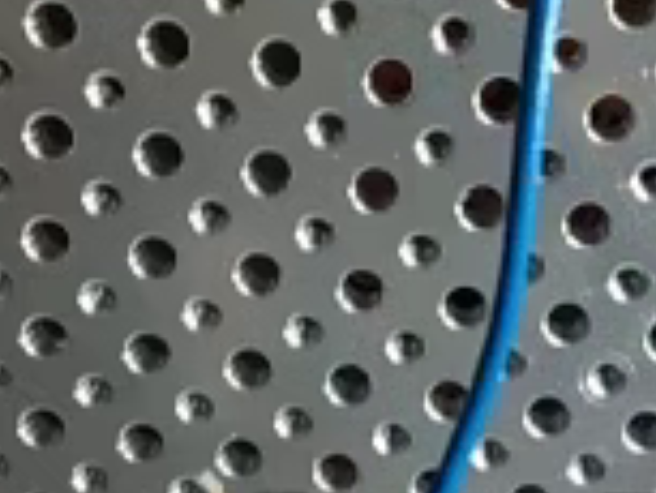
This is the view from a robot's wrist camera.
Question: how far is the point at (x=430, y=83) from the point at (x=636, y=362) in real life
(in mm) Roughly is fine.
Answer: Around 67mm.

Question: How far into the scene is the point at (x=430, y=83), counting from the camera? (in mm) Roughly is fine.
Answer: The camera is 234mm from the point at (x=430, y=83).

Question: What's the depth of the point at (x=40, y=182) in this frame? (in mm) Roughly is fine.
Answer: The depth is 248mm.

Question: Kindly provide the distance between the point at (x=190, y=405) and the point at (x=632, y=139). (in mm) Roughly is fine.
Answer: Close to 102mm.

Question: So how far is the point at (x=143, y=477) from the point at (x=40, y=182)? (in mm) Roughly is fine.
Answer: My estimate is 64mm.

